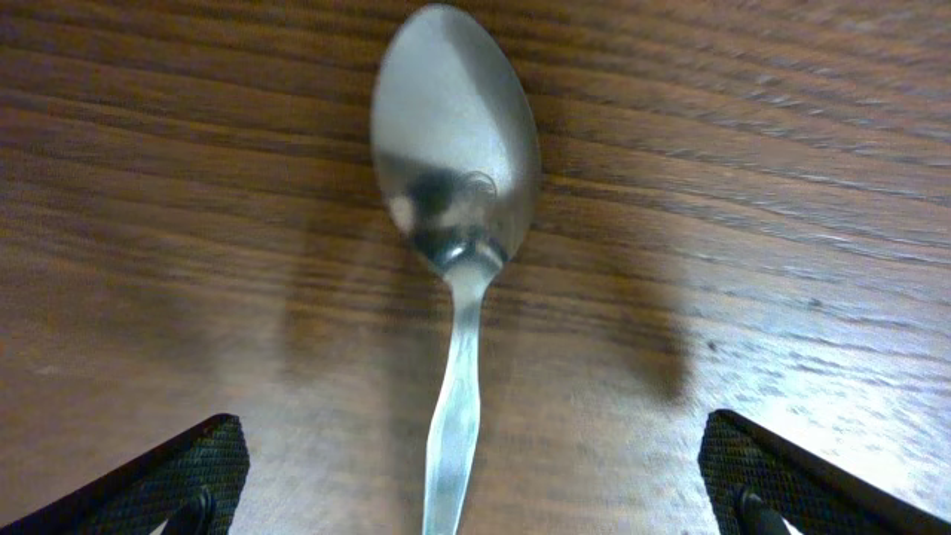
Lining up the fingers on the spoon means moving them zero centimetres to the left and five centimetres up.
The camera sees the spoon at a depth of eight centimetres.
